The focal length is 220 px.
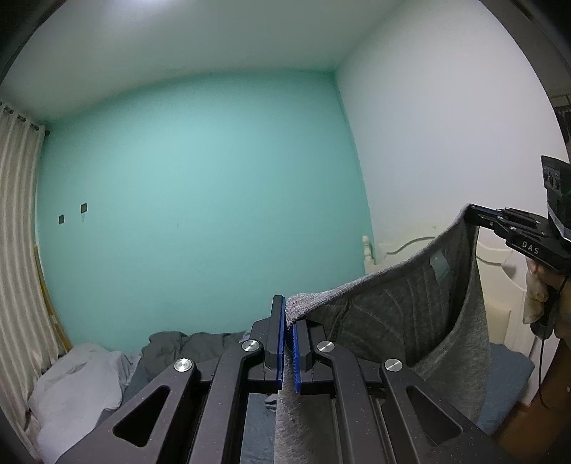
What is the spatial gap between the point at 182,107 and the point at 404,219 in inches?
72.20

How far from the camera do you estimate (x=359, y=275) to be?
176.7 centimetres

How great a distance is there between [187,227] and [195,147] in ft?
1.869

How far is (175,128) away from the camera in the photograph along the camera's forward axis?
1.312m

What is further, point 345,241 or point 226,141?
point 345,241

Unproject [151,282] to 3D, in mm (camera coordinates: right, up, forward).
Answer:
(-921, -278, 1289)

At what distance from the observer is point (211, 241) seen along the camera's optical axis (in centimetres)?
141.9

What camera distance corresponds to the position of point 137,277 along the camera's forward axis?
1.255 metres

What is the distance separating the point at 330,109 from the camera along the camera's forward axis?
1.673 metres

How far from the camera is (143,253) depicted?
1270mm

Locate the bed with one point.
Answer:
[507,378]

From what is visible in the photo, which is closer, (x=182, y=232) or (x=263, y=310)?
(x=182, y=232)

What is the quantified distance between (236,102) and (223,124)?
0.237 meters

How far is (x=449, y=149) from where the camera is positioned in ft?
2.804

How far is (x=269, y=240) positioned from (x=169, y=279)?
75.6 cm

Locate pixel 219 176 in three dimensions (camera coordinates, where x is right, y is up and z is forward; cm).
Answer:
(-45.9, 45.6, 142.6)

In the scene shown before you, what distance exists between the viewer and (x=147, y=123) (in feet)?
4.060

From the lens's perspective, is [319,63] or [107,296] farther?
[319,63]

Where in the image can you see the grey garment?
[410, 307]
